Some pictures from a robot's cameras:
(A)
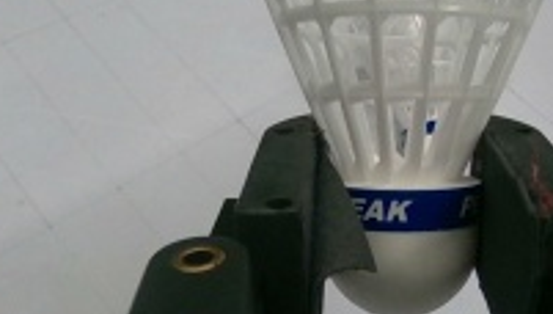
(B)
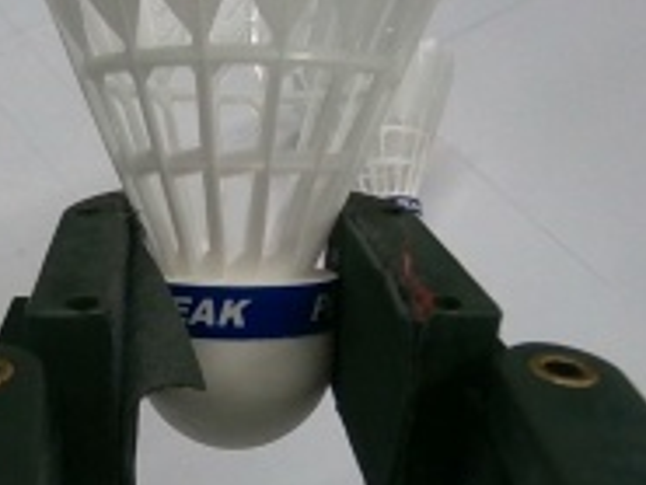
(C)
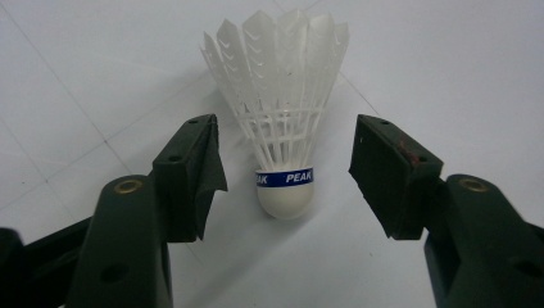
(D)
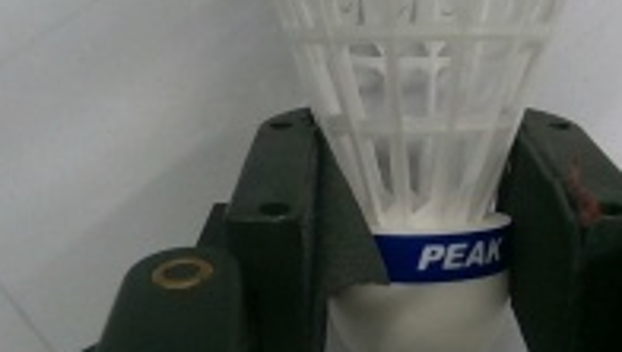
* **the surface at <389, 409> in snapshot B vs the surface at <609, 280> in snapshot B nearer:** the surface at <389, 409> in snapshot B
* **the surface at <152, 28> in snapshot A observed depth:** 313 millimetres
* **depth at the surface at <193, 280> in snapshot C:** 123 millimetres
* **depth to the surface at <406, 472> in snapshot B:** 87 millimetres
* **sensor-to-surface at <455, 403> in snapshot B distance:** 85 millimetres
